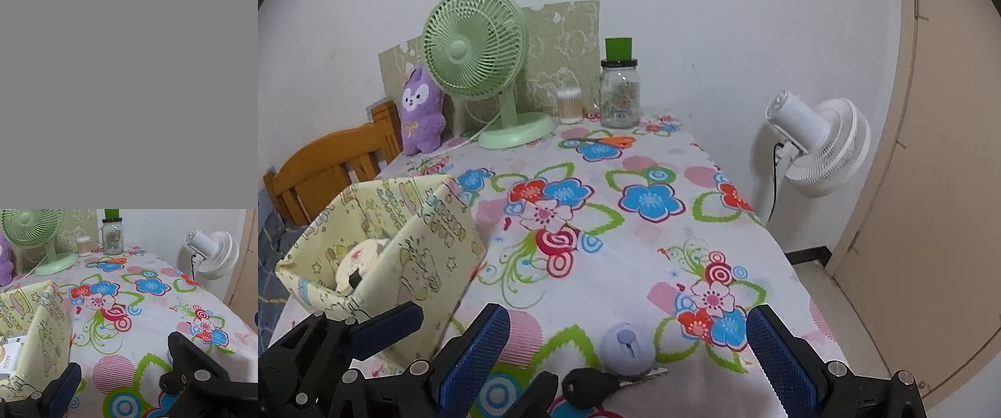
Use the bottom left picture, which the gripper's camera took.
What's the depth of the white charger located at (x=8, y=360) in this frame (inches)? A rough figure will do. Approximately 6 in.
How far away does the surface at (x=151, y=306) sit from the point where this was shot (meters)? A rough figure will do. Looks like 0.29 m.
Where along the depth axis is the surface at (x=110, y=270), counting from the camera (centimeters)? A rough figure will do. I'd estimate 43 cm.
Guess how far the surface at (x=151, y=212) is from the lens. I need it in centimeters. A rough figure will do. Approximately 60 cm.
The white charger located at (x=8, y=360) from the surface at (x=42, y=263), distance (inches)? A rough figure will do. Around 17 in, point to point.
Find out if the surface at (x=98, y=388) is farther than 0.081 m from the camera Yes
